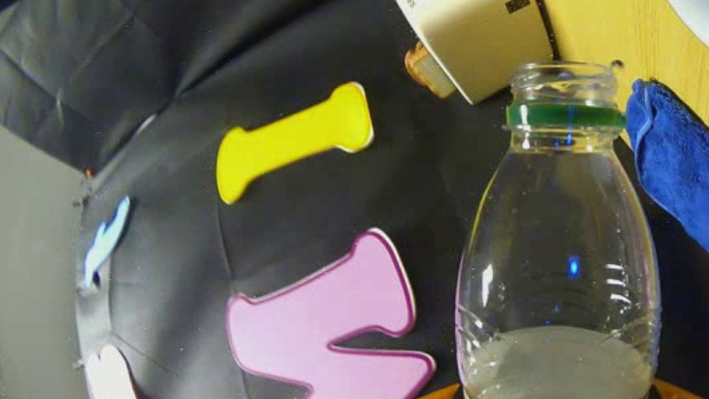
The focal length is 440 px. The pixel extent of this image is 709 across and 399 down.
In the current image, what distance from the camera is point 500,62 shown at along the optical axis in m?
0.565

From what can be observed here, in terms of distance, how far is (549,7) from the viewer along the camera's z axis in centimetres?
46.2

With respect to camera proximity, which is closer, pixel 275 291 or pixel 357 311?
pixel 357 311

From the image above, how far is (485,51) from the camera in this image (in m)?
0.543

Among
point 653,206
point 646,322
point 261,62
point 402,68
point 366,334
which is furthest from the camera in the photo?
point 261,62

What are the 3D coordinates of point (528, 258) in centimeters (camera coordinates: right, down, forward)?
(3.9, 1.6, 9.3)

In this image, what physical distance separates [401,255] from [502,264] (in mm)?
436

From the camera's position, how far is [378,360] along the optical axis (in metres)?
0.465

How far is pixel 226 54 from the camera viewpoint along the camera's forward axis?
1.017m

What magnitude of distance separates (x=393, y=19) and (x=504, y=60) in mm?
341

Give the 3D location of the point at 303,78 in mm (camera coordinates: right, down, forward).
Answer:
(-116, -259, 825)

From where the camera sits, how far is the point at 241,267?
25.67 inches

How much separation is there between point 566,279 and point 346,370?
1.458 ft

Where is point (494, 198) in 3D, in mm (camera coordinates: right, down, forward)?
(35, 0, 104)

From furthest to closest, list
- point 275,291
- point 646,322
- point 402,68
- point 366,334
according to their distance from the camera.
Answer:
point 402,68 > point 275,291 > point 366,334 > point 646,322

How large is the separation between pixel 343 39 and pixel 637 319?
0.862 metres

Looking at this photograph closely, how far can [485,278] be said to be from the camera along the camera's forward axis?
10.2 centimetres

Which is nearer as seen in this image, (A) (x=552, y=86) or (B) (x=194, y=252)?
(A) (x=552, y=86)

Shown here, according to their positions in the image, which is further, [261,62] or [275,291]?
[261,62]

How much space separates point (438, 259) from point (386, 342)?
128 mm

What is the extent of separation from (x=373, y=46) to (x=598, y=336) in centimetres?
78.9

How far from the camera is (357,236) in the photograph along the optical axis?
0.575m

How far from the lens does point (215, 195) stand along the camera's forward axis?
764mm
